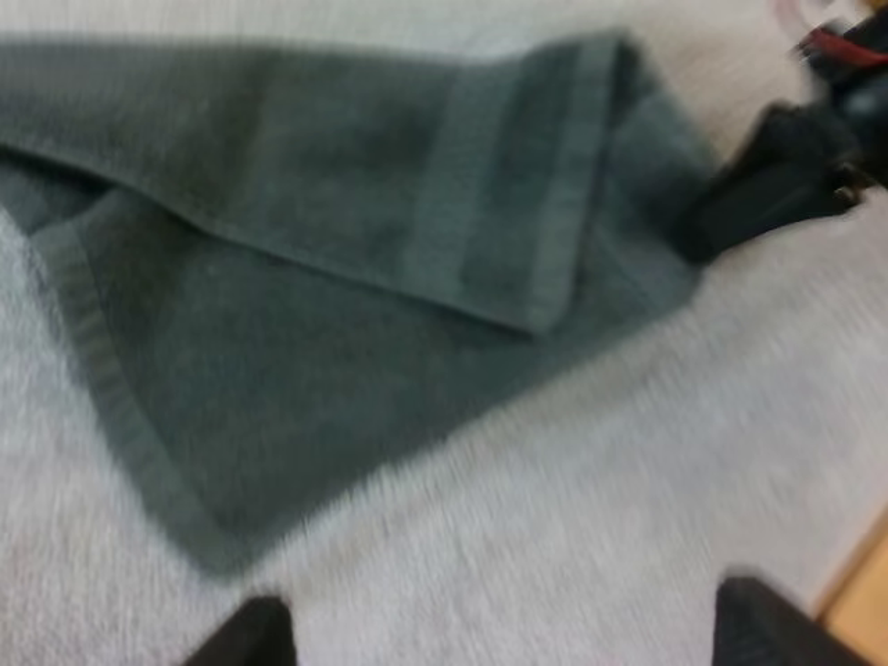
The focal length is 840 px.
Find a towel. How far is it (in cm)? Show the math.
Location: (315, 255)
Opposite edges: (61, 308), (683, 300)
Span in the image = √((683 - 61)² + (308 - 300)²) = 622 px
True span ≈ 23.3 cm
Distance = focal length · true span / span in the image = 840 · 23.3 / 622 = 31.5 cm
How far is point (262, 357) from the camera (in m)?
0.281
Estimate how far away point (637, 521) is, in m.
0.318
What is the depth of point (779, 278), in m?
0.378
